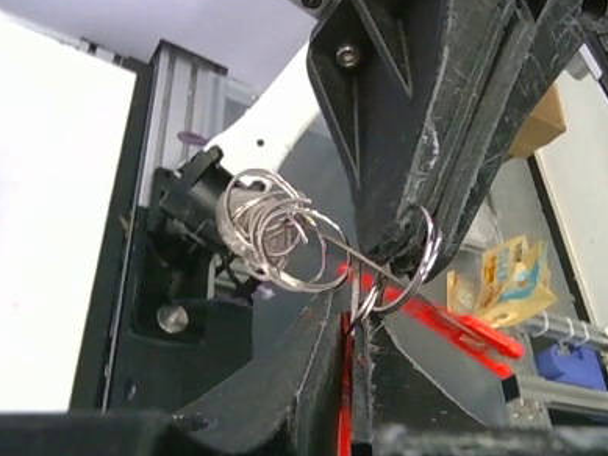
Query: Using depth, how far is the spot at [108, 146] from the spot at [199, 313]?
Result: 0.212 metres.
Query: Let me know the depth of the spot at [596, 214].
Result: 2.399 metres.
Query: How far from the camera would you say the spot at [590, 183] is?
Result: 2.472 metres.
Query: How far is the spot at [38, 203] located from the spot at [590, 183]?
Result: 2.368 metres.
